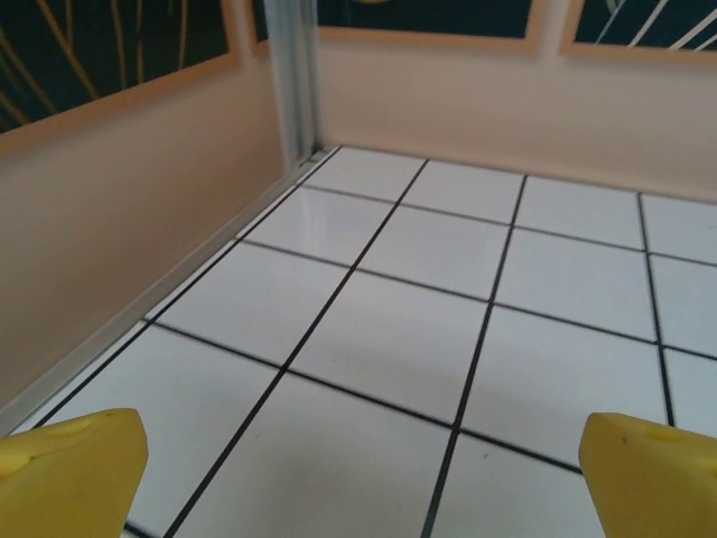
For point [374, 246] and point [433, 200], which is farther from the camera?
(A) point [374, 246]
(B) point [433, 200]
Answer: B
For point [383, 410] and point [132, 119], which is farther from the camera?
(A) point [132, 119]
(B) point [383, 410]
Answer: A
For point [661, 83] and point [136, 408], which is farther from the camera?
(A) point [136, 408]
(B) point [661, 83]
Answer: B
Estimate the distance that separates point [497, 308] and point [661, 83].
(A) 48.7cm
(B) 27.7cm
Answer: B
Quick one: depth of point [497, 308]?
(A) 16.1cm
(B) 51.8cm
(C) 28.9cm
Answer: C
